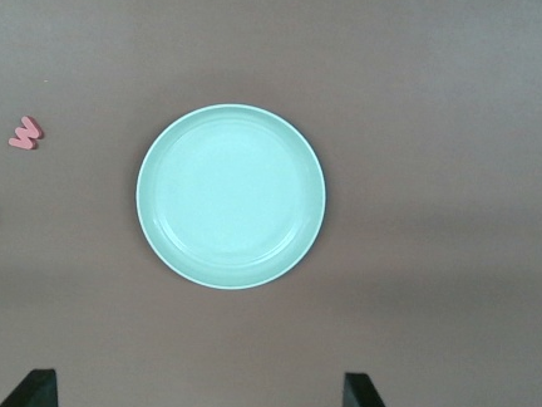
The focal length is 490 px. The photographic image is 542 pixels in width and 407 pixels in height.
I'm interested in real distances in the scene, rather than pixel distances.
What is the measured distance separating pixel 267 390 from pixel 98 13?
46.3 cm

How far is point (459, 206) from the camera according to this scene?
550 mm

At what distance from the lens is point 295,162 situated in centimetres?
51.7

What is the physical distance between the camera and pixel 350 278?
0.559 meters

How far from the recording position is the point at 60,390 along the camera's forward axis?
56.8 centimetres

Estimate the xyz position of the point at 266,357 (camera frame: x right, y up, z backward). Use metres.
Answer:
(-0.006, -0.182, -0.573)

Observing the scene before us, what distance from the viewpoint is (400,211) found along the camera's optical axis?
1.794 ft

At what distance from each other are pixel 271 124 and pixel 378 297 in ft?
0.763

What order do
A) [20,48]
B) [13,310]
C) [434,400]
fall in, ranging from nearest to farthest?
[20,48], [13,310], [434,400]

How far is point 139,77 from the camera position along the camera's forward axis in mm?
500

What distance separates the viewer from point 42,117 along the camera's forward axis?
19.74 inches

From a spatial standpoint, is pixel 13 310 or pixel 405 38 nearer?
pixel 405 38

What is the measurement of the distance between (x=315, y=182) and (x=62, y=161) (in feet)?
0.898

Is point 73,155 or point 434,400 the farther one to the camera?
point 434,400

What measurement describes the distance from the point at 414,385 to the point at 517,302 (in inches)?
6.03

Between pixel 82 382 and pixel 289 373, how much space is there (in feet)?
0.818

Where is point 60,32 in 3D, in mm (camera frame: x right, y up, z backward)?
(-217, 177, -486)

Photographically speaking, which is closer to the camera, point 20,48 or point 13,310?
point 20,48

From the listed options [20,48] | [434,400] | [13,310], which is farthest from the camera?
[434,400]

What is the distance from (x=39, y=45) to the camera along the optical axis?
19.17 inches

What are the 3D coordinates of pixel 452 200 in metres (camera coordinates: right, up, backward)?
(0.199, 0.003, -0.548)

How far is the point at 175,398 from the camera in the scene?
578 millimetres

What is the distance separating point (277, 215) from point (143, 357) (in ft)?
0.767
